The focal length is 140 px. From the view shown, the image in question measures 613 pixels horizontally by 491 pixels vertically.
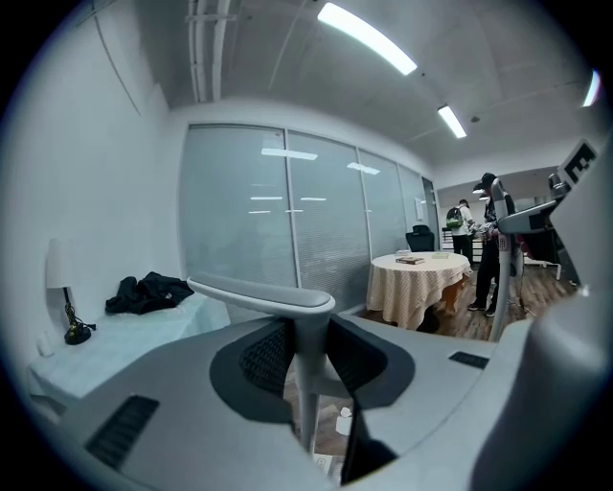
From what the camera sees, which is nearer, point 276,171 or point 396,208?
point 276,171

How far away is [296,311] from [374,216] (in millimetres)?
2190

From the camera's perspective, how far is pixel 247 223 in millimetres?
1294

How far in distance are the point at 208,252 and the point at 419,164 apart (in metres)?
4.457

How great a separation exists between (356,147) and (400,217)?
1411 millimetres

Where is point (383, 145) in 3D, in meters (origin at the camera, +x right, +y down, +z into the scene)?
(1.357, -1.820, 2.174)

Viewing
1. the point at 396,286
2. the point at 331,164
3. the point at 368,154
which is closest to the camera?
the point at 396,286

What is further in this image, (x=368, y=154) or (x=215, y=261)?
(x=368, y=154)

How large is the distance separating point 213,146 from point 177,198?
621mm

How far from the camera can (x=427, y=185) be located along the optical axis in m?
2.981

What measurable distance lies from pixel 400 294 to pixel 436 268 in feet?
1.142

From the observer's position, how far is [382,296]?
1224 mm

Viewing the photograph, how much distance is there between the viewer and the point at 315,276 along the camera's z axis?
5.201ft

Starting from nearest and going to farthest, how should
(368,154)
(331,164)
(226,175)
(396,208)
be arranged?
(226,175), (331,164), (368,154), (396,208)

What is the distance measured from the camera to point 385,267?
1.226 m

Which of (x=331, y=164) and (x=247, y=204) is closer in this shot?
(x=247, y=204)

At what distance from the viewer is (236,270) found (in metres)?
1.243

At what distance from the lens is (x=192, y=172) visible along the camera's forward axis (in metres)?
1.057

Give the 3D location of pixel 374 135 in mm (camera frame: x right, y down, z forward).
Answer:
(1166, -1942, 2089)

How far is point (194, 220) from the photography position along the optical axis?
1086 millimetres

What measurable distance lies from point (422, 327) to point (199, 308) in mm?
2013

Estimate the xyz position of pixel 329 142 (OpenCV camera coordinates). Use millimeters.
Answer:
(261, -1369, 1694)

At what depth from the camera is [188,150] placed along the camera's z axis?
3.325 ft
